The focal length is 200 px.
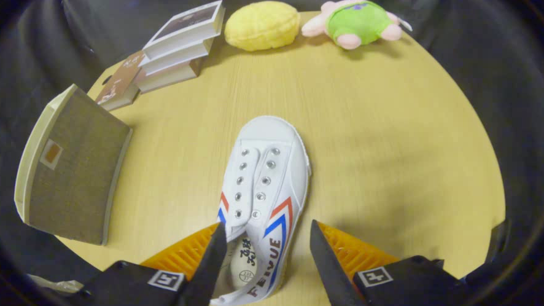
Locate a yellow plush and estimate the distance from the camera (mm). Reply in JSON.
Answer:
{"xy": [263, 25], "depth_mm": 314}

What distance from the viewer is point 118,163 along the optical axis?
1.029 feet

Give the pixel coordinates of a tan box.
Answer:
(73, 166)

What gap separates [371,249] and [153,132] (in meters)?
0.386

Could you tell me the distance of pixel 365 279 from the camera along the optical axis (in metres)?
0.064

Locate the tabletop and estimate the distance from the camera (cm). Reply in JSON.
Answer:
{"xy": [395, 154], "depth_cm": 22.3}

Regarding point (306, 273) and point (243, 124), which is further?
point (243, 124)

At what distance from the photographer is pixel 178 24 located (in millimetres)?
347

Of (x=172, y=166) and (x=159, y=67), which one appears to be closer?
(x=172, y=166)

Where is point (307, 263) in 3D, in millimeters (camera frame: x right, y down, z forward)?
(38, 138, 186)

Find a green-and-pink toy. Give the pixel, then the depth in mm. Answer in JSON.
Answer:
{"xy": [359, 22], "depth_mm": 255}

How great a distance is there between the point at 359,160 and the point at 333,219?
8.7cm

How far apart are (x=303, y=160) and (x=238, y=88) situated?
21.5cm

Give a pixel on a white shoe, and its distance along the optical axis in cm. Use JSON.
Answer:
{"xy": [263, 192], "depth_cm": 18.4}

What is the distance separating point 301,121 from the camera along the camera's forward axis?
27.5 centimetres

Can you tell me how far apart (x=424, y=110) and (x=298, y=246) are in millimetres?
285

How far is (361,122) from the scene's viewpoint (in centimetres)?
25.5

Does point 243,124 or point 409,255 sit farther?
point 243,124

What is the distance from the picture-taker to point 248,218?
174mm

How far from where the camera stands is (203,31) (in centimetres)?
31.2

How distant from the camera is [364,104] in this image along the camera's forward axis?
26.8cm

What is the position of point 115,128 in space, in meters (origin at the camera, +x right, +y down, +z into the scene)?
(-0.309, -0.055, 0.306)
